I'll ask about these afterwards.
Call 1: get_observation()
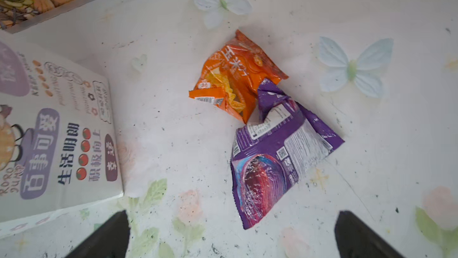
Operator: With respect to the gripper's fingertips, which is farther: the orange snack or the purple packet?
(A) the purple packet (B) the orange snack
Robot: (B) the orange snack
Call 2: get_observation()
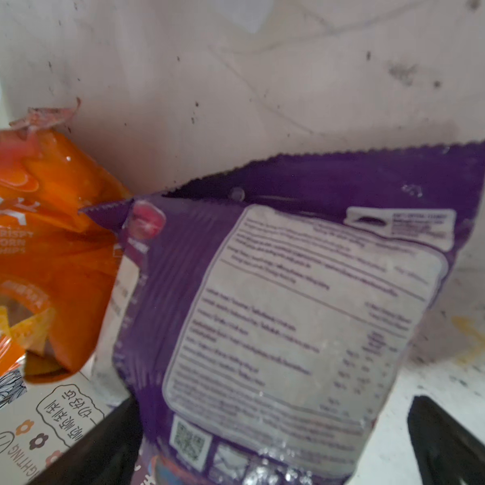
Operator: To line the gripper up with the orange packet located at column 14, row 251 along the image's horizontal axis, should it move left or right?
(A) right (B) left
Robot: (B) left
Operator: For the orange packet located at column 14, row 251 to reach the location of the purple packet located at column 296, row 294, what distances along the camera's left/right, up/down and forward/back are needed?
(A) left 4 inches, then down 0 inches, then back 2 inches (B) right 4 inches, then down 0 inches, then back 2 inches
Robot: (B) right 4 inches, then down 0 inches, then back 2 inches
